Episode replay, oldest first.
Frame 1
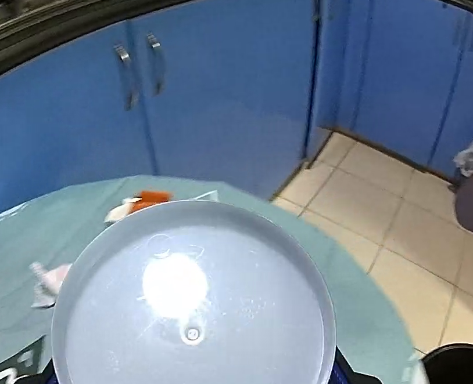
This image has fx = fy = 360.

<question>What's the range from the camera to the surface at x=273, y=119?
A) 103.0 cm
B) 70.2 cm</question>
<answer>A)</answer>
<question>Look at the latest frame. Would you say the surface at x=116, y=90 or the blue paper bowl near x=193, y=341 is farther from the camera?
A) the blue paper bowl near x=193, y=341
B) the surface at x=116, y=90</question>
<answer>B)</answer>
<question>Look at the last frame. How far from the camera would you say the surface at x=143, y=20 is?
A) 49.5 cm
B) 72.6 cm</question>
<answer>A)</answer>
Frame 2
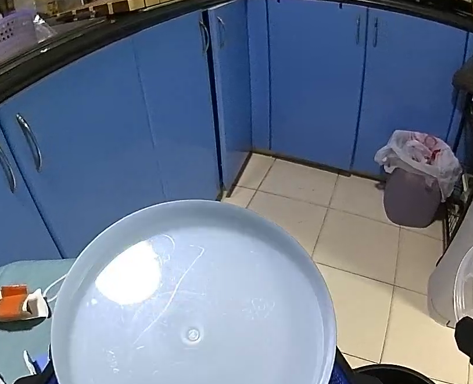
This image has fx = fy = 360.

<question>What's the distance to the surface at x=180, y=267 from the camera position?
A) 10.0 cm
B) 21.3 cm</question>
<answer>A)</answer>
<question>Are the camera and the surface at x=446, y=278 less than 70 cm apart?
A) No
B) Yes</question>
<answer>A)</answer>
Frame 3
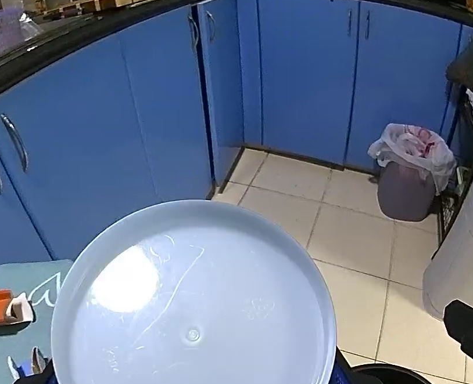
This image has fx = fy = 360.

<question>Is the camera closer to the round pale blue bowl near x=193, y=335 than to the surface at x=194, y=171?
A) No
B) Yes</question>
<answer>B)</answer>
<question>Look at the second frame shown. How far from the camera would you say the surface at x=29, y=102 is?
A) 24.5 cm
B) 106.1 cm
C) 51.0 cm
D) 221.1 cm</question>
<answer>C)</answer>
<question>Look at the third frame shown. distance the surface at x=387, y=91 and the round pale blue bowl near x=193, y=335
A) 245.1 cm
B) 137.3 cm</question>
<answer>B)</answer>
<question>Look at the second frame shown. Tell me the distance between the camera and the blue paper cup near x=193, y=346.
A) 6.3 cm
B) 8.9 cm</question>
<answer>B)</answer>
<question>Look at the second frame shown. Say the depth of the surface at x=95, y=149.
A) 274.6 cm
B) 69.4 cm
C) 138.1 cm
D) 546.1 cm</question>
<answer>B)</answer>
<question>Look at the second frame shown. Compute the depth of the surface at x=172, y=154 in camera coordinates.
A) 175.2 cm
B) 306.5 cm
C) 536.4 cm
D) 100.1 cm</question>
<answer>D)</answer>
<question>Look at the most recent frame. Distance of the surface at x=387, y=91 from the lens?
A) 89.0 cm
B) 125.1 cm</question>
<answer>B)</answer>
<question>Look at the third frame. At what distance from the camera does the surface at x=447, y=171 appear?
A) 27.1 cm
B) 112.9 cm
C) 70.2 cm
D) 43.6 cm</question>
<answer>B)</answer>
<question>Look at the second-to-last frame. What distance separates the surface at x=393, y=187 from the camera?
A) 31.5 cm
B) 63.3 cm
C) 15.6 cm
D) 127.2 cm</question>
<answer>D)</answer>
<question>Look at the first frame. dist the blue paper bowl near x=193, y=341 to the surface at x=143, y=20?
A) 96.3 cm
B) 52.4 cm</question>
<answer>B)</answer>
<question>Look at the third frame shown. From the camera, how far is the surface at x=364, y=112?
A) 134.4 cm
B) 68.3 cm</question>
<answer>A)</answer>
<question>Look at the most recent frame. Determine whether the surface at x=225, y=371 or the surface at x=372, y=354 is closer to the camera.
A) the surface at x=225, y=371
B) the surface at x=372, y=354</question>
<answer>A)</answer>
